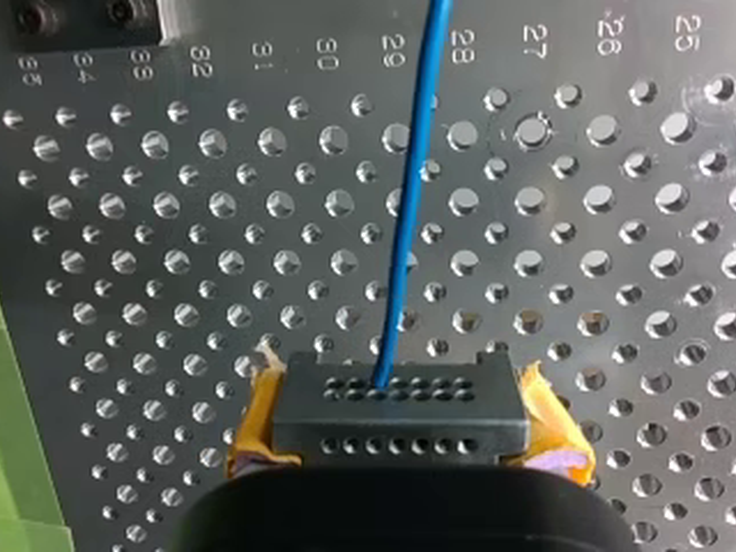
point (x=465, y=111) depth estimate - 205 mm.
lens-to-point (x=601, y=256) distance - 214 mm.
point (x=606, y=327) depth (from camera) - 219 mm.
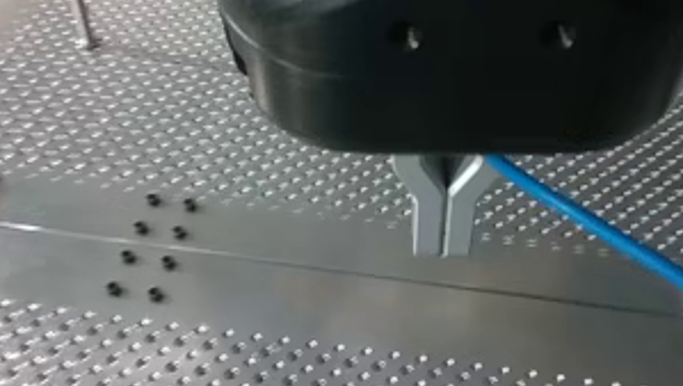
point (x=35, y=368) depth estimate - 478 mm.
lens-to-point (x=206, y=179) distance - 606 mm.
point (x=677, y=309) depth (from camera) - 534 mm.
